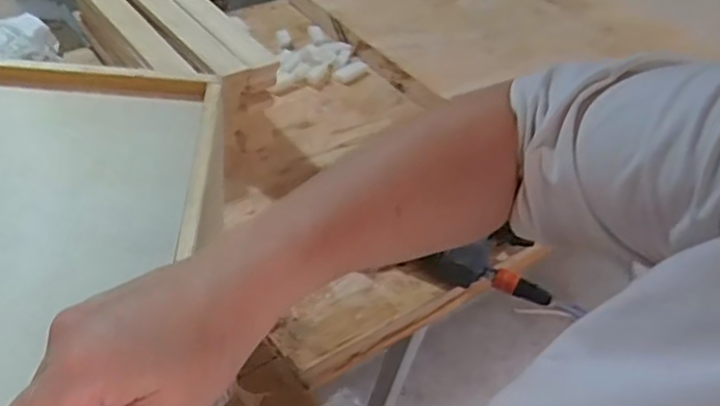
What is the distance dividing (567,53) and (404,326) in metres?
0.632

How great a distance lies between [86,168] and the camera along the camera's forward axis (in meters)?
0.416

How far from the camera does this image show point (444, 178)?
1.104 feet

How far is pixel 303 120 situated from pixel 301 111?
0.72 inches

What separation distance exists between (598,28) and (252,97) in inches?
27.01

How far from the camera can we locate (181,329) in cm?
24.2

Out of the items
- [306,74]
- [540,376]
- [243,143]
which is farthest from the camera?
[306,74]

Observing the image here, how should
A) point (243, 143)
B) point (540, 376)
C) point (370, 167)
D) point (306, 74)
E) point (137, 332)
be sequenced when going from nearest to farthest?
point (137, 332), point (540, 376), point (370, 167), point (243, 143), point (306, 74)

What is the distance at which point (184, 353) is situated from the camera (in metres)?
0.238

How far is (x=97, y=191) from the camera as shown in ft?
1.319

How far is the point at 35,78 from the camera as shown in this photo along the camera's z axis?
0.463m

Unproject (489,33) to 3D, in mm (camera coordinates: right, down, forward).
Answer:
(202, -270, 1094)

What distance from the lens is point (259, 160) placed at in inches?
33.47

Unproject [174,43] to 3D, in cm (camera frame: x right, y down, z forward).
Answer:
(-23.7, -19.9, 79.1)

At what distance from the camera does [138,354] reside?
229 millimetres

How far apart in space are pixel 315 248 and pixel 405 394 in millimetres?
1330

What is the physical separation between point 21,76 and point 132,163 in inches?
5.01

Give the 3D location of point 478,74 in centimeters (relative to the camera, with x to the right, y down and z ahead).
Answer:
(17.2, -19.2, 101.8)

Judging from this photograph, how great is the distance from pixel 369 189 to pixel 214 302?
0.337 feet

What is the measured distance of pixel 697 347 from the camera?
0.791 feet

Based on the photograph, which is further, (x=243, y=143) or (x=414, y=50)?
(x=414, y=50)

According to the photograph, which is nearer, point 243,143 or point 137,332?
point 137,332

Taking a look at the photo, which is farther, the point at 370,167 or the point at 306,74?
the point at 306,74
